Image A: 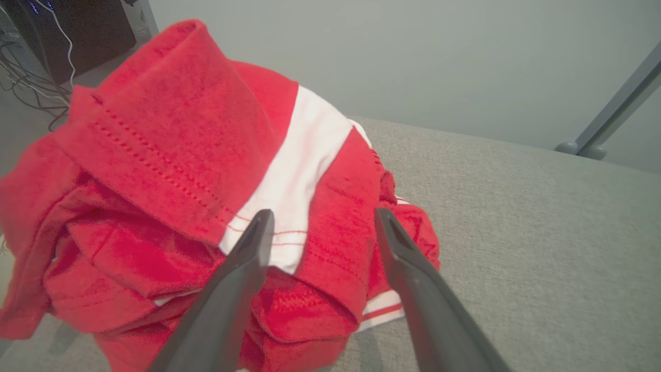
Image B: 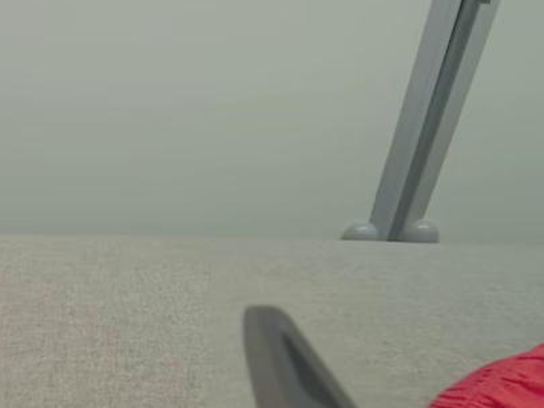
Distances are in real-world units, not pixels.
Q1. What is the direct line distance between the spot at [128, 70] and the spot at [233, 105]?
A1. 107 mm

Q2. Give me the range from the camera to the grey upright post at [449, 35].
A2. 692 mm

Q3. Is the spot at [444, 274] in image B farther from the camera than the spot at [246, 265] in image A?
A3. yes

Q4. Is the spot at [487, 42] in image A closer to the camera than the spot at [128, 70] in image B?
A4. yes

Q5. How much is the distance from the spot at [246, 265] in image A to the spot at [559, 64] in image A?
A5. 631 mm

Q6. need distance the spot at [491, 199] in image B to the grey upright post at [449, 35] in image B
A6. 200 mm

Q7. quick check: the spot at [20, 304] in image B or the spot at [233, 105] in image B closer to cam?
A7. the spot at [20, 304] in image B

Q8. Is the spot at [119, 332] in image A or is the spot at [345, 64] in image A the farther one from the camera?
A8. the spot at [345, 64] in image A

